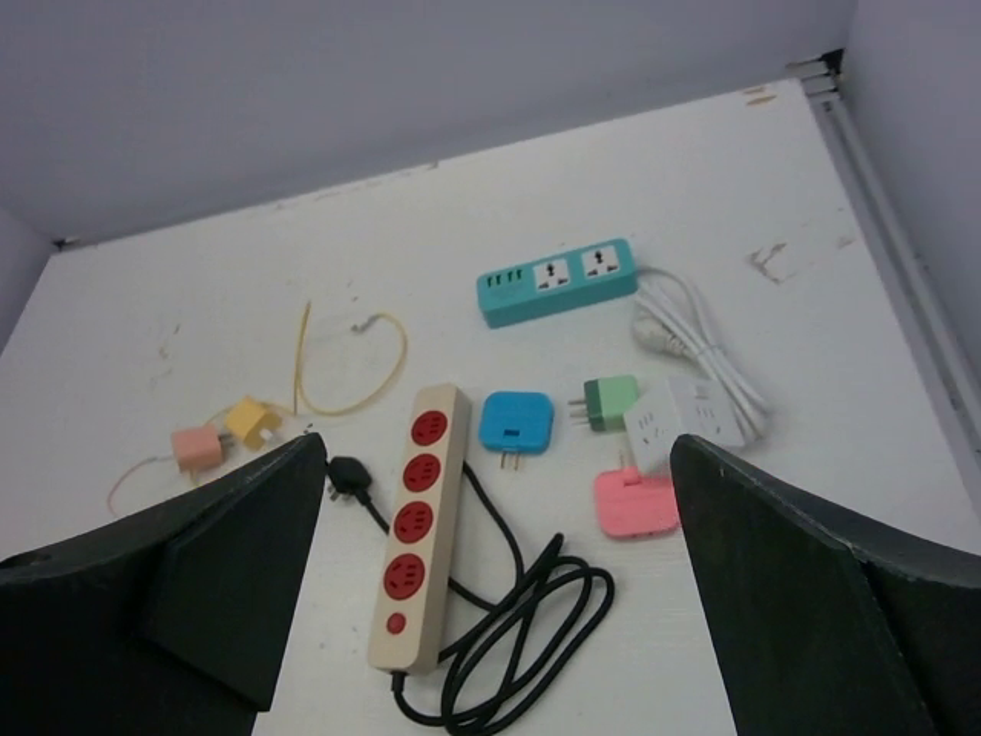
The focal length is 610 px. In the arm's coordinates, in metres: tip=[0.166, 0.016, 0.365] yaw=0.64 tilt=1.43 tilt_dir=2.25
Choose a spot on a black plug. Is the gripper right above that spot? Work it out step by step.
Black plug: pixel (348, 476)
Going straight down, the gripper lands at: (637, 646)
Offset right in the picture ≈ -0.241 m
Offset up in the picture ≈ 0.149 m
Picture right, in the arm's axes = (cos(yaw), sin(yaw)) = (cos(0.64), sin(0.64)) = (0.802, 0.597)
Picture up, in the arm's axes = (-sin(yaw), cos(yaw)) = (-0.597, 0.802)
Move = offset right × picture right + offset up × picture up = -0.241 × (0.802, 0.597) + 0.149 × (-0.597, 0.802) = (-0.282, -0.024) m
Target = tip + move = (0.166, 0.016) + (-0.282, -0.024) = (-0.116, -0.008) m
Length of the move = √((-0.282)² + (-0.024)²) = 0.283 m
Lined up (within 0.02 m)? 0.283 ≥ 0.02, so no
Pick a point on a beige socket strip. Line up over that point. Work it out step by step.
Beige socket strip: pixel (406, 624)
Going straight down, the gripper lands at: (637, 646)
Offset right in the picture ≈ -0.162 m
Offset up in the picture ≈ 0.013 m
Picture right, in the arm's axes = (cos(yaw), sin(yaw)) = (cos(0.64), sin(0.64)) = (0.802, 0.597)
Picture up, in the arm's axes = (-sin(yaw), cos(yaw)) = (-0.597, 0.802)
Move = offset right × picture right + offset up × picture up = -0.162 × (0.802, 0.597) + 0.013 × (-0.597, 0.802) = (-0.138, -0.086) m
Target = tip + move = (0.166, 0.016) + (-0.138, -0.086) = (0.028, -0.070) m
Length of the move = √((-0.138)² + (-0.086)²) = 0.163 m
Lined up before the move (within 0.02 m)? 0.163 ≥ 0.02, so no
